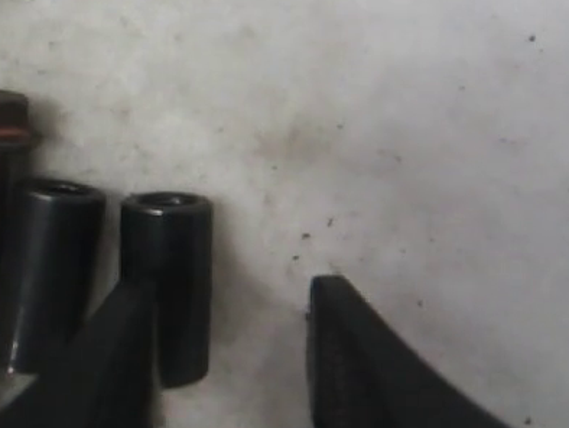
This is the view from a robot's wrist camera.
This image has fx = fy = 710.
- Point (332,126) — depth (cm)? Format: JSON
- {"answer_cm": 14.1}
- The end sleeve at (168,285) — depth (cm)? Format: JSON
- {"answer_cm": 13.0}
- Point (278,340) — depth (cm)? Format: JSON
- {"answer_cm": 14.9}
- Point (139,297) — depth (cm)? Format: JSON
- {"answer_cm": 10.6}
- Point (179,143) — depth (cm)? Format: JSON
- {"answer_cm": 14.0}
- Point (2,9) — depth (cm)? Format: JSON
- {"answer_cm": 13.4}
